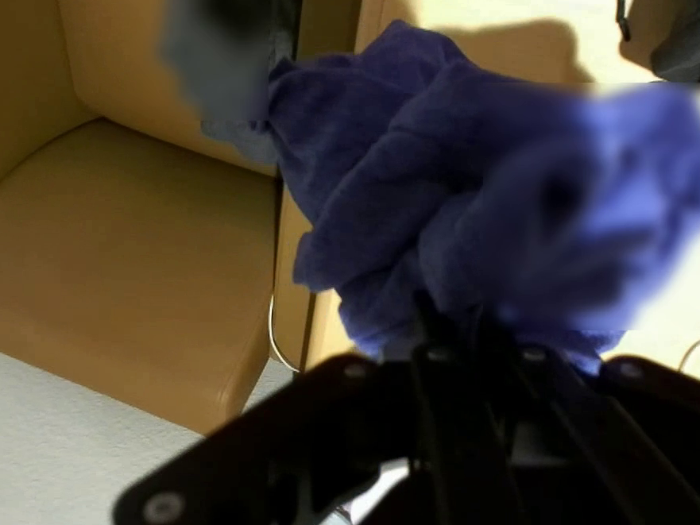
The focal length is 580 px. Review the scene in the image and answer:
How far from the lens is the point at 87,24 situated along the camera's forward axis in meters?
1.025

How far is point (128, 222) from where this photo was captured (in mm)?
1041

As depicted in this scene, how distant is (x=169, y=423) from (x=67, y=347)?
228 millimetres

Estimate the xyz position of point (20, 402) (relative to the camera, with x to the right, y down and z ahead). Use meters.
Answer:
(-0.589, 0.250, 1.034)

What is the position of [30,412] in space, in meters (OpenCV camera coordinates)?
(-0.566, 0.266, 1.025)

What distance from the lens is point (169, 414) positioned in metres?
0.953

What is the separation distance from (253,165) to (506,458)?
3.520 ft

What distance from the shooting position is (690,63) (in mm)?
418

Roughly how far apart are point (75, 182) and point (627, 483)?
3.798 feet

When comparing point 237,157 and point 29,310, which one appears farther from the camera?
point 237,157

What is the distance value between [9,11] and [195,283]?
0.535 m

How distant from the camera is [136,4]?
967 millimetres

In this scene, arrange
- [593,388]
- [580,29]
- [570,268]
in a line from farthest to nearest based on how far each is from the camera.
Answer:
[580,29] → [570,268] → [593,388]

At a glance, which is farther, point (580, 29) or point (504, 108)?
point (580, 29)

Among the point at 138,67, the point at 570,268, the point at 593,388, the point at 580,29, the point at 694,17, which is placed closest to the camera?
the point at 593,388

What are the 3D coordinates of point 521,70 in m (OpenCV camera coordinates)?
(0.157, -0.176, 0.537)

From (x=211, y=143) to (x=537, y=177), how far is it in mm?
1029

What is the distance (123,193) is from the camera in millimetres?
1079

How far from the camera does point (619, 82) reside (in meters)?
0.517

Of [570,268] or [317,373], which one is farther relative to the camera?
[570,268]

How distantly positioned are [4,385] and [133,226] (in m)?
0.375

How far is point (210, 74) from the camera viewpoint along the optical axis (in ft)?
2.901

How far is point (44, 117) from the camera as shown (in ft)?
3.609
